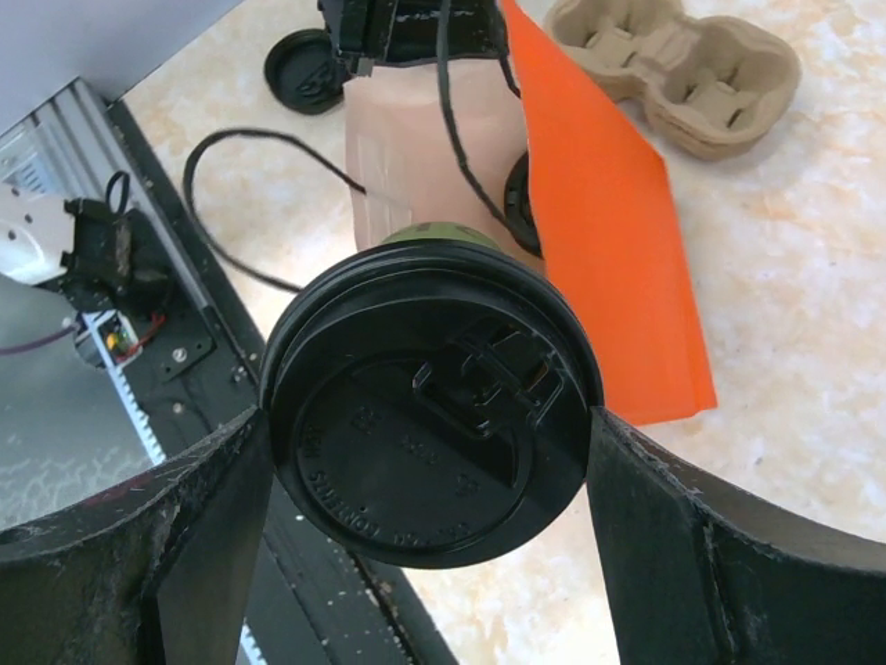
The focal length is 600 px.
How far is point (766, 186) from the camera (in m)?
0.535
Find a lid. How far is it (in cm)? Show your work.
Location: (429, 374)
Opposite edges: (397, 244), (469, 562)
Size in the image = sqrt((469 - 397)^2 + (562 - 244)^2) = 326 px
Real size ≈ 8.0 cm
Depth = focal length * real size / size in the image = 600 * 8.0 / 326 = 14.7 cm
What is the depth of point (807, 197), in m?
0.525
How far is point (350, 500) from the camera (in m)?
0.142
